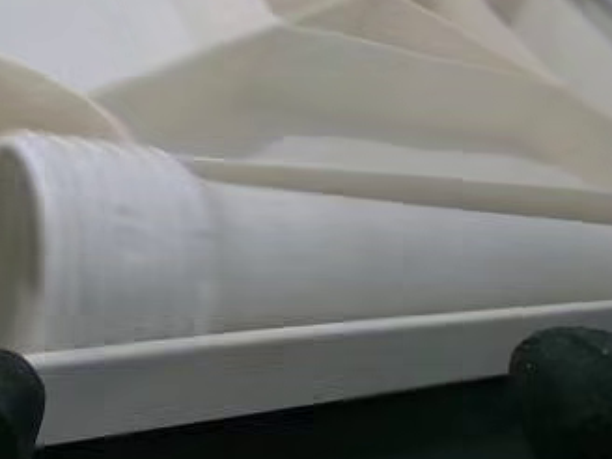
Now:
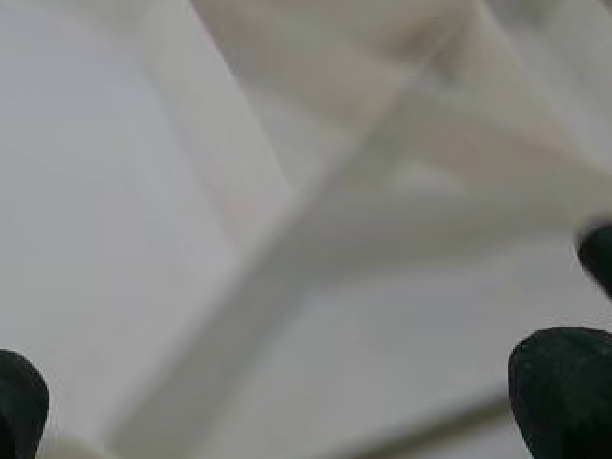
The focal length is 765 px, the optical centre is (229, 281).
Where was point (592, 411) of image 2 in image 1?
on the gripper
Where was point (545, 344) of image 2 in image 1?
on the gripper
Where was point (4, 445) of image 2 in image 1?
on the gripper
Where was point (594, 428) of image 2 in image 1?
on the gripper
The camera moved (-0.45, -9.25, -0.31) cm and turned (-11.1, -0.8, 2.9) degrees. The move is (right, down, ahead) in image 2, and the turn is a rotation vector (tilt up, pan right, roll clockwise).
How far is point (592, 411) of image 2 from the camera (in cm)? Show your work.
Match in image 1: it moves with the camera, so can't triangulate
Depth by eye ≈ 8.0 cm
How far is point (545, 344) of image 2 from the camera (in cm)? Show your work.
Match in image 1: it moves with the camera, so can't triangulate
Depth by eye ≈ 9.6 cm
